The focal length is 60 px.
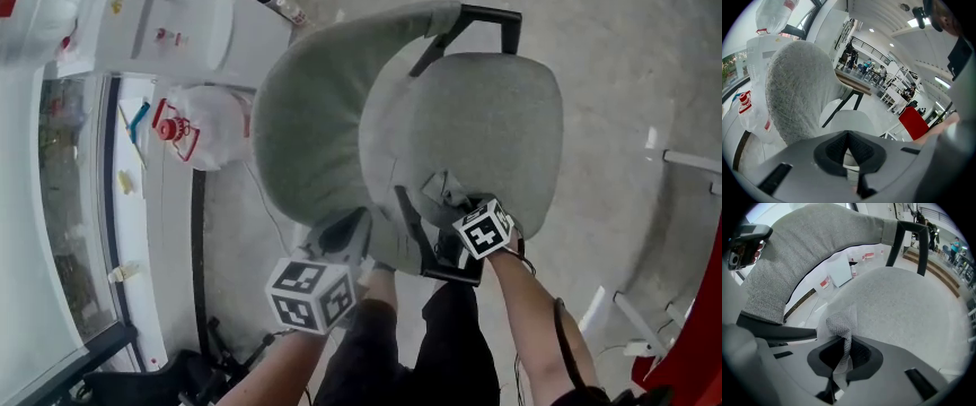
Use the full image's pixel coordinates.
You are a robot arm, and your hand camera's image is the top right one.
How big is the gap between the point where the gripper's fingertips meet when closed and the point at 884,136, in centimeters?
18.7

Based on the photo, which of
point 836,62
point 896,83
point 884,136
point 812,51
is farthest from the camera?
point 896,83

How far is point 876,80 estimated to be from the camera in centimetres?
382.3

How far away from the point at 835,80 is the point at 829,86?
0.05 m

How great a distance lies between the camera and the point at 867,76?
3.90m

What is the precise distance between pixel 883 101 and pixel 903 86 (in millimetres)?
1324

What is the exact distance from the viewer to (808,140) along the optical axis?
0.200 ft

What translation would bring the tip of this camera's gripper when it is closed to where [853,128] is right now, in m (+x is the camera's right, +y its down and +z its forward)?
(0.032, 0.138, 0.294)

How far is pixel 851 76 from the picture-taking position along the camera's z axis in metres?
2.62

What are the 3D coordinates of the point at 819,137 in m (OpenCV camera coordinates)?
(-0.040, 0.050, 0.072)

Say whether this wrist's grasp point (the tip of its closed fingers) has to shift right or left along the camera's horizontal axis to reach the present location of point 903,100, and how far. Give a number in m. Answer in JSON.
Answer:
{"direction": "right", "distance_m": 1.988}

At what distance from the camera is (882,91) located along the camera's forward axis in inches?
119.35

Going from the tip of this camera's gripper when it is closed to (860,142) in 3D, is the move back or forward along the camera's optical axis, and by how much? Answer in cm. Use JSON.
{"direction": "back", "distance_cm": 3.7}

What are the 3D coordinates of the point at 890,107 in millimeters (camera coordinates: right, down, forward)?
(1629, 237, 1988)

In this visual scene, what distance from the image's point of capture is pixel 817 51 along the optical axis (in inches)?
4.50

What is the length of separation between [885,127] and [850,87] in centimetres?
150.0

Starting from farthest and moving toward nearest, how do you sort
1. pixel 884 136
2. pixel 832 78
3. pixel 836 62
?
pixel 836 62 → pixel 832 78 → pixel 884 136

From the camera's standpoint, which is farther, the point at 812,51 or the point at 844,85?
the point at 844,85

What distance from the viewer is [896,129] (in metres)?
1.46

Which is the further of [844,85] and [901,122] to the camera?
[901,122]

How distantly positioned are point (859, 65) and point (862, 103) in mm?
3633

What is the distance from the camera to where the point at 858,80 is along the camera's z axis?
263.9 centimetres

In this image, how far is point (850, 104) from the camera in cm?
142.1

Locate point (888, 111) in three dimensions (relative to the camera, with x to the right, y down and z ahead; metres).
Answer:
(1.551, 0.349, 2.053)

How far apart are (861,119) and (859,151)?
457mm

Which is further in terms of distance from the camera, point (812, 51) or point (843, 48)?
point (843, 48)

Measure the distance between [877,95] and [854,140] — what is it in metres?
3.31
